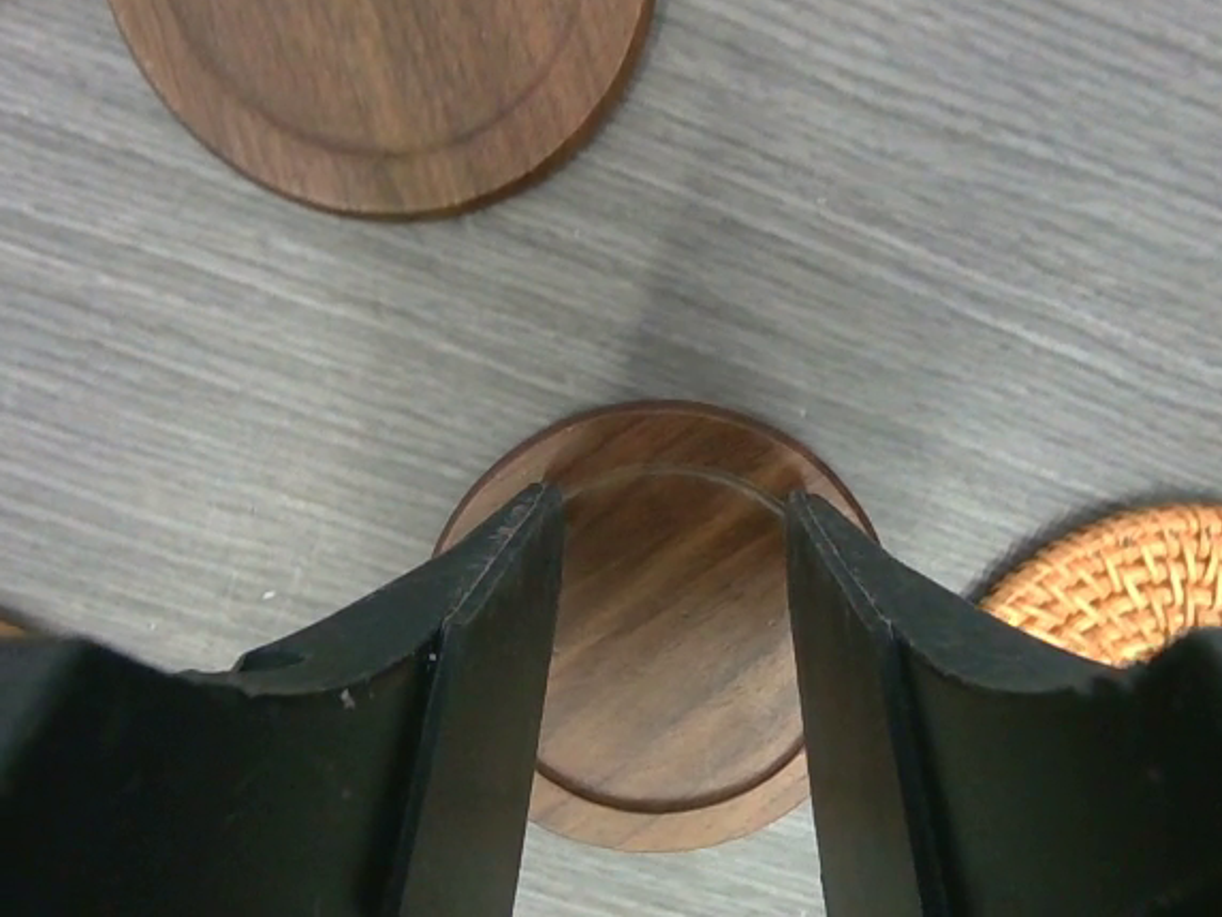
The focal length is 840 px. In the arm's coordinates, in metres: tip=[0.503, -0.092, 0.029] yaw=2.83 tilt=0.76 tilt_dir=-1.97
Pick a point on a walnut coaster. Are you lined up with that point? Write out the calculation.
Walnut coaster: pixel (671, 729)
Where the gripper would land if lowered straight down: (670, 499)
Error right in the image ≈ 0.001 m
Error up in the image ≈ -0.046 m
Image right, in the arm's axes = (cos(yaw), sin(yaw)) = (cos(2.83), sin(2.83)) = (-0.952, 0.307)
Image up, in the arm's axes = (-sin(yaw), cos(yaw)) = (-0.307, -0.952)
Move = error right × image right + error up × image up = 0.001 × (-0.952, 0.307) + (-0.046) × (-0.307, -0.952) = (0.013, 0.044) m
Goal = tip + move = (0.503, -0.092) + (0.013, 0.044) = (0.516, -0.048) m
Distance to move = √(0.013² + 0.044²) = 0.046 m
Lined up (within 0.02 m)? 0.046 ≥ 0.02, so no
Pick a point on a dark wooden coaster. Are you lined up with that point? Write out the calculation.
Dark wooden coaster: pixel (392, 52)
Where the gripper would land if lowered straight down: (670, 499)
Error right in the image ≈ -0.047 m
Error up in the image ≈ 0.076 m
Image right, in the arm's axes = (cos(yaw), sin(yaw)) = (cos(2.83), sin(2.83)) = (-0.952, 0.307)
Image up, in the arm's axes = (-sin(yaw), cos(yaw)) = (-0.307, -0.952)
Move = error right × image right + error up × image up = -0.047 × (-0.952, 0.307) + 0.076 × (-0.307, -0.952) = (0.021, -0.087) m
Goal = tip + move = (0.503, -0.092) + (0.021, -0.087) = (0.524, -0.179) m
Distance to move = √(0.021² + (-0.087)²) = 0.089 m
Lined up (within 0.02 m)? 0.089 ≥ 0.02, so no
